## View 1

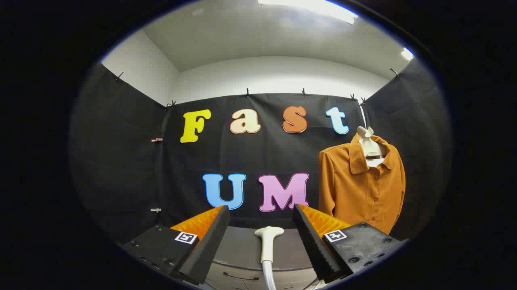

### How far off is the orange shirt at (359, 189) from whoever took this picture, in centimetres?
Somewhere near 34.2 cm.

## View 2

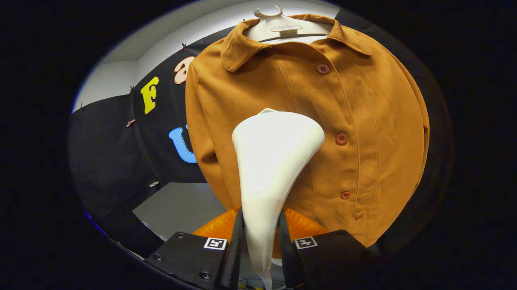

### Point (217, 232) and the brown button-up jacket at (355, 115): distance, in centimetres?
approx 20.2 cm

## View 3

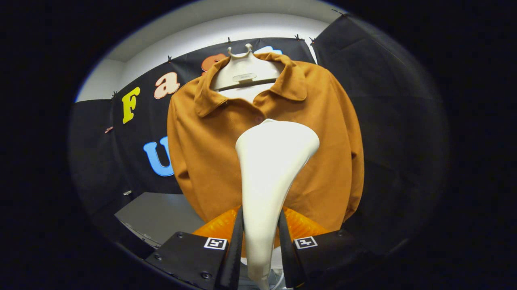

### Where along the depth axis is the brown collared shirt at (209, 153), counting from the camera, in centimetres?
Roughly 25.6 cm from the viewpoint.

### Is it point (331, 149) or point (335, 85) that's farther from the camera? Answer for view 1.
Point (335, 85) is deeper.

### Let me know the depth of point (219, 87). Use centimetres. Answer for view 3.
About 24.3 cm.

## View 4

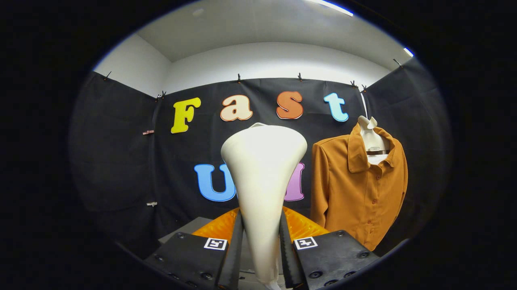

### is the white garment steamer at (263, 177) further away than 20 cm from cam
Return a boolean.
false

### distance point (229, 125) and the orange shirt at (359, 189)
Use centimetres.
I get 87.3 cm.

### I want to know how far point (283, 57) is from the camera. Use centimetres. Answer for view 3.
That's 20.5 cm.

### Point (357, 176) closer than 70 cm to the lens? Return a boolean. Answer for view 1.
true

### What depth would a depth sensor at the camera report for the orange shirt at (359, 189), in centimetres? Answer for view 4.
Somewhere near 30.3 cm.

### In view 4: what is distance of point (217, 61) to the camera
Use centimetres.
Close to 105.7 cm.

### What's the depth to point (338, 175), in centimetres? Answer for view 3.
Maybe 25.0 cm.

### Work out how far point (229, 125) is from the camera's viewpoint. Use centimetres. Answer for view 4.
Around 91.4 cm.

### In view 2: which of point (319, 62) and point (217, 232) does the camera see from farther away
Point (319, 62), I'd say.

